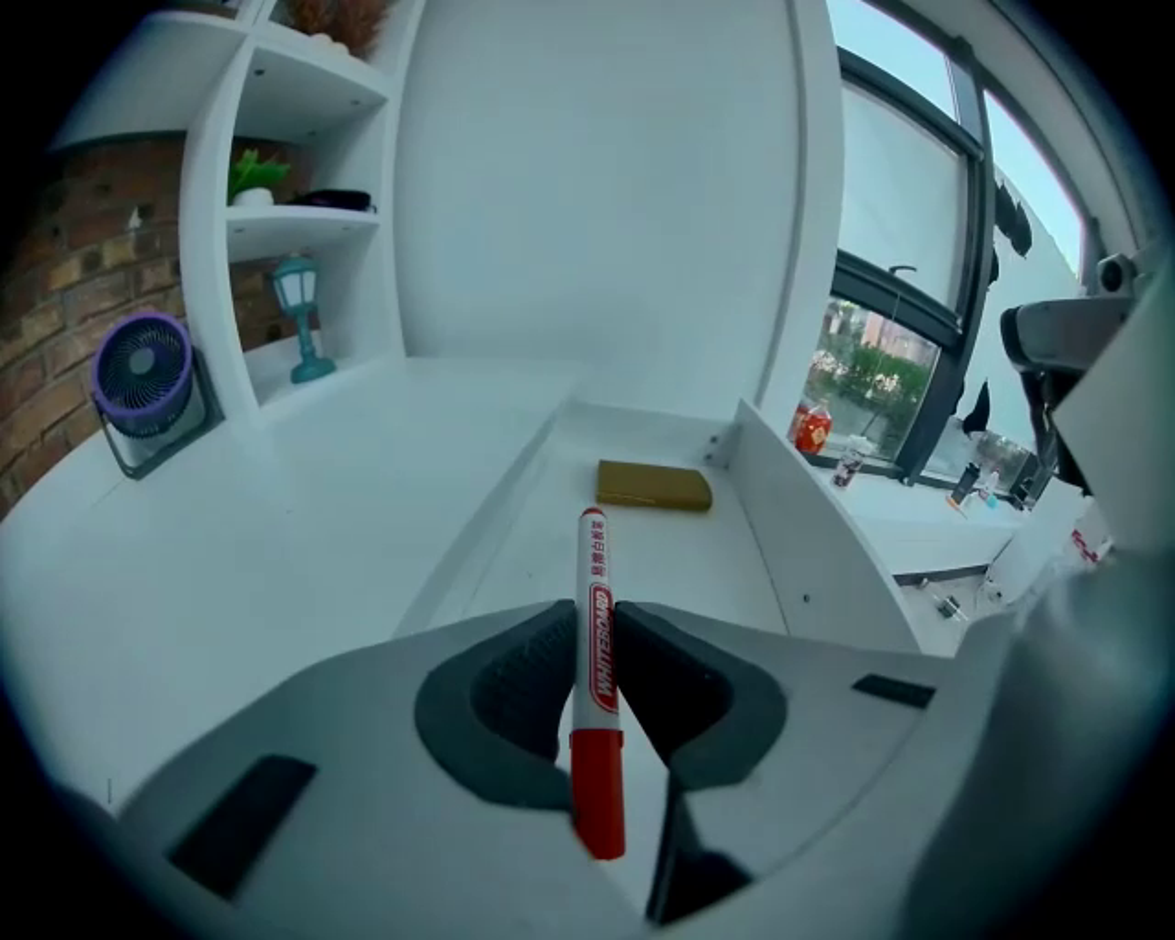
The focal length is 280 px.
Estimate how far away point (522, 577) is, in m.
0.240
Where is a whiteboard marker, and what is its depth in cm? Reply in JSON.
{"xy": [599, 661], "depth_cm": 8.6}
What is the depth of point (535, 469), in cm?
35.3
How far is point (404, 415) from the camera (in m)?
0.232
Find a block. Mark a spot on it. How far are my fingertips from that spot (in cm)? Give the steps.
Where the fingertips would meet: pixel (611, 594), depth ≈ 11.0 cm
Block: pixel (650, 485), depth ≈ 35.0 cm
Forward = object depth - fingertip depth = 35.0 - 11.0 = 24.0 cm
Right of the fingertips ≈ 6.7 cm
Down from the fingertips ≈ -3.0 cm
Distance = sqrt(forward^2 + right^2 + down^2) = sqrt(24.0^2 + 6.7^2 + (-3.0)^2) = 25.1 cm
